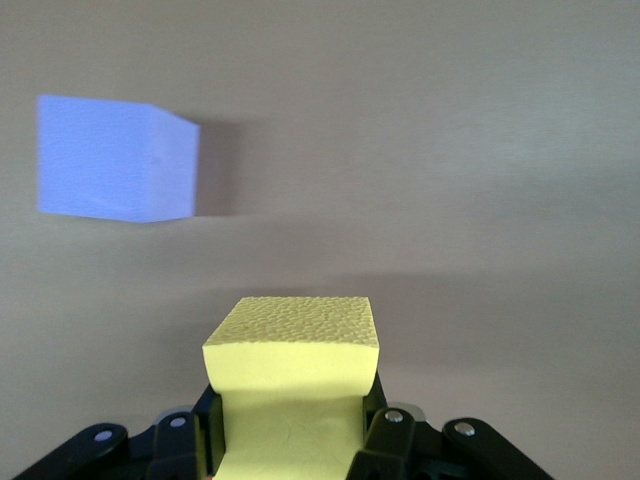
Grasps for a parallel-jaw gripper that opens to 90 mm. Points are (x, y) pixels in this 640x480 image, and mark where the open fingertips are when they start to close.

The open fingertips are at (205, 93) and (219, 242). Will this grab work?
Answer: No

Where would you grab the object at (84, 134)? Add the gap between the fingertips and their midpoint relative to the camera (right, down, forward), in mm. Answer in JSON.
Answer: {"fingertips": [[121, 233], [135, 94]], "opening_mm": 80, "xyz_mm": [-113, -44, 223]}

